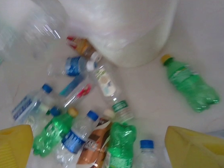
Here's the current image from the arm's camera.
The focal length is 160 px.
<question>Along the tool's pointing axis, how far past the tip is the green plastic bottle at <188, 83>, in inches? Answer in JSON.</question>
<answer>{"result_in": 9.2}</answer>
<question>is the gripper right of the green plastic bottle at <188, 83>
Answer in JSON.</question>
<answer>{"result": false}</answer>
